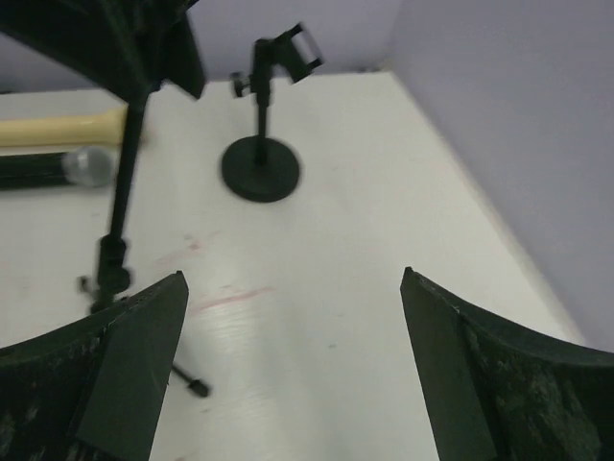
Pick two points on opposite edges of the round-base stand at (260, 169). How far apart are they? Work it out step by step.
Actual span ≈ 11.1 cm
Endpoints: (222, 164), (300, 175)
Span in the image = √((300 - 222)² + (175 - 164)²) = 79 px
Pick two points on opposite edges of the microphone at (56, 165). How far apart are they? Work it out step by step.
Actual span ≈ 4.0 cm
Endpoints: (56, 153), (57, 185)
Span in the image = √((57 - 56)² + (185 - 153)²) = 32 px
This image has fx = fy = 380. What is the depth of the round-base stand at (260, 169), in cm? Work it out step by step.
Depth = focal length × actual span / span in the image = 380 × 11.1 / 79 = 53.4 cm
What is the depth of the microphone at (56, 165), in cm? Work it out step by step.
Depth = focal length × actual span / span in the image = 380 × 4.0 / 32 = 47.5 cm
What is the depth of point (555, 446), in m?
0.062
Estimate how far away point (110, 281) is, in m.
0.248
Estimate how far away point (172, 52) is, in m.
0.188
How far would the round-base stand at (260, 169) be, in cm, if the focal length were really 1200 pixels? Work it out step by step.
Depth = focal length × actual span / span in the image = 1200 × 11.1 / 79 = 168.6 cm
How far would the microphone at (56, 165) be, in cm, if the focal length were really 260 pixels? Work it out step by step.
Depth = focal length × actual span / span in the image = 260 × 4.0 / 32 = 32.5 cm
